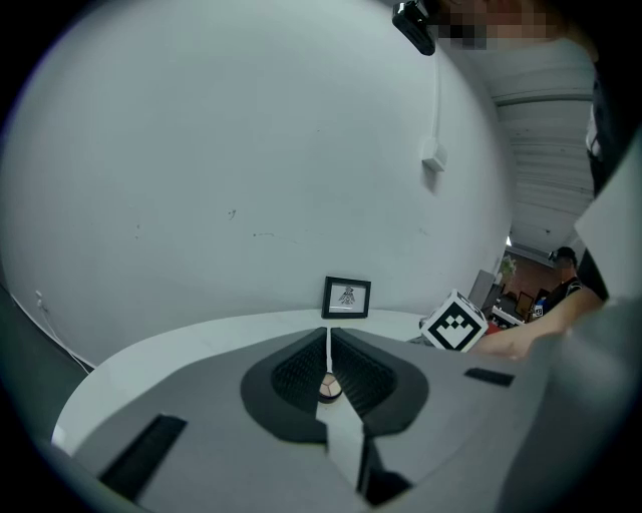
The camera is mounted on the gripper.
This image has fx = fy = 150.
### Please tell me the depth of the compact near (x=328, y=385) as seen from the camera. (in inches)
approximately 7.7 inches

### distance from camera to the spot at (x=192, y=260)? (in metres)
approximately 0.286 metres

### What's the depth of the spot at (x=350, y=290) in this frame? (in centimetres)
approximately 43.4 centimetres

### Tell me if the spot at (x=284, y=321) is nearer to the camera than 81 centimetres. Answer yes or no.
yes

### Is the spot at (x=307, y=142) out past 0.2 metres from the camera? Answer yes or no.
yes

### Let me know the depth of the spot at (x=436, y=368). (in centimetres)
approximately 4.9 centimetres

